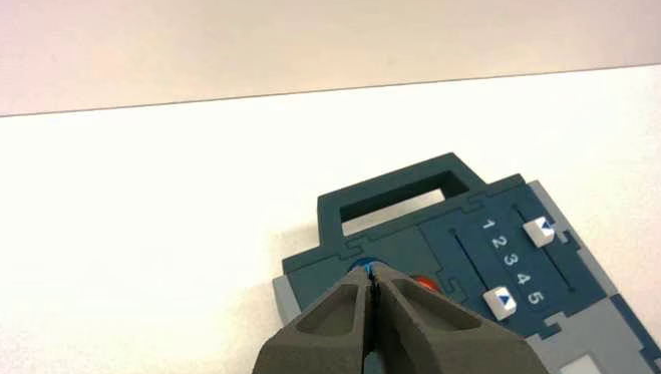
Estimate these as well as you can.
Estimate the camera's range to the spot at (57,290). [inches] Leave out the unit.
14.1

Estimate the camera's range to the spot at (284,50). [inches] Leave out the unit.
17.2

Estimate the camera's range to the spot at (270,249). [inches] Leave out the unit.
15.2

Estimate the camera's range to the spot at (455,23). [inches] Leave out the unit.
17.6

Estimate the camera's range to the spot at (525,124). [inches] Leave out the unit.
18.9

